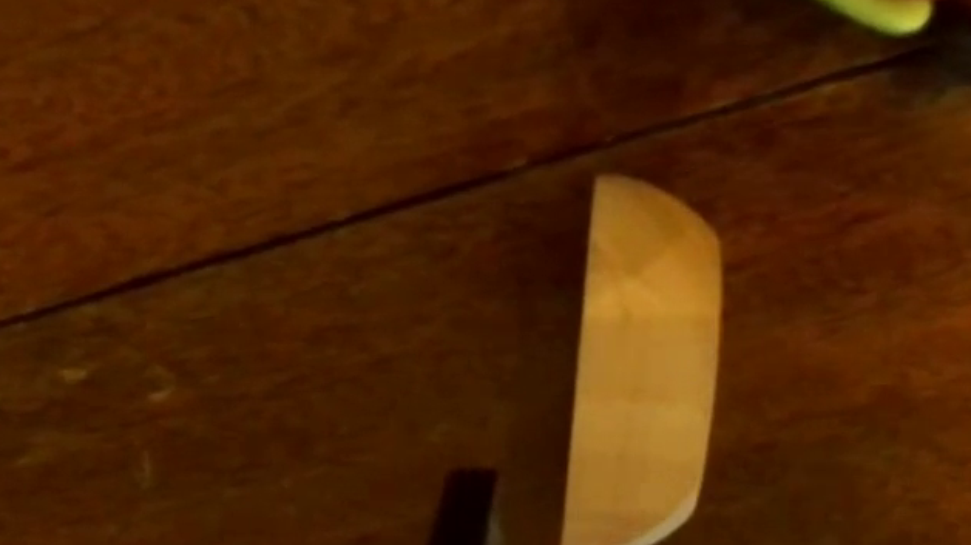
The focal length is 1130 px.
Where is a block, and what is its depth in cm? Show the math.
Position in the image: (642, 379)
Endpoints: (576, 369), (716, 382)
Size in pixels = √((716 − 576)² + (382 − 369)²) = 141 px
Real size ≈ 2.3 cm
Distance = focal length × real size / size in pixels = 1130 × 2.3 / 141 = 18.4 cm
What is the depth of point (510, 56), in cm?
18.8
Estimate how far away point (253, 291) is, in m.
0.202
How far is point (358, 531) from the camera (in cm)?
22.2
